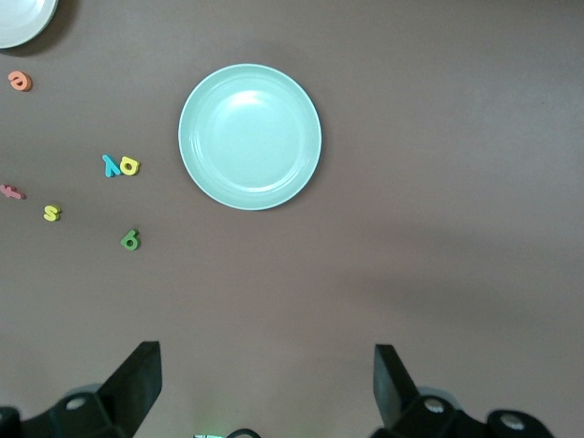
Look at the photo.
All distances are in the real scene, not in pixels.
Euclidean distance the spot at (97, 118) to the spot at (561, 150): 669 millimetres
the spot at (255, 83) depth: 497 millimetres
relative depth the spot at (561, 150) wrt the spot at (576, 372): -84 millimetres
